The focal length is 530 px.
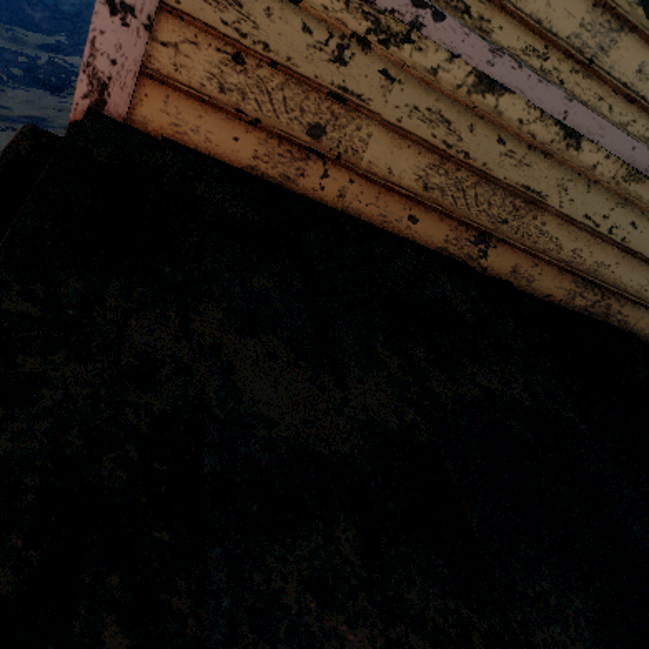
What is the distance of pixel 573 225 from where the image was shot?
2648 millimetres

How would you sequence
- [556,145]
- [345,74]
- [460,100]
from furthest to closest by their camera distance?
[556,145] > [460,100] > [345,74]

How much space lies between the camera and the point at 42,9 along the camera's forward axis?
32.4 metres

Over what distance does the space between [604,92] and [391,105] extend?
1017mm

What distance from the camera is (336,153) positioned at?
2180mm

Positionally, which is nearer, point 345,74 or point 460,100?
point 345,74

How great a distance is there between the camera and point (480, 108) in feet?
7.40

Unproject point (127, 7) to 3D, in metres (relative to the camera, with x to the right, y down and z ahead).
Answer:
(-0.63, -1.02, 1.79)

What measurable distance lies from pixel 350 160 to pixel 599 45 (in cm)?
118

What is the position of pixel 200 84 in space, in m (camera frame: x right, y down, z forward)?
(-0.44, -0.85, 1.95)

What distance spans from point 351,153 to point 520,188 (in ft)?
2.73

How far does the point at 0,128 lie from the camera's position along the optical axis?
55.1ft

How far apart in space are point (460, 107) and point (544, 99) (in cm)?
39

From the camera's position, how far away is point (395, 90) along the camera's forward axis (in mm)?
2147

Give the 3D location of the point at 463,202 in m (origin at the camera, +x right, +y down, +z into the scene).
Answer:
(0.63, -0.55, 2.42)

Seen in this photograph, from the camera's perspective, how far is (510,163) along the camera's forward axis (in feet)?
7.89

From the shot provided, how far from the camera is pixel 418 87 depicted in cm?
217

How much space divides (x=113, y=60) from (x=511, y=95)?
1.55m

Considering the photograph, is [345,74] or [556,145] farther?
[556,145]

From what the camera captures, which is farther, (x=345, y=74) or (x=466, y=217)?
(x=466, y=217)

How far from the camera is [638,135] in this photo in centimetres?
252

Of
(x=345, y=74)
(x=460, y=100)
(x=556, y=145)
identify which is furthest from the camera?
(x=556, y=145)

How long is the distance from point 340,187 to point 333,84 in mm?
386
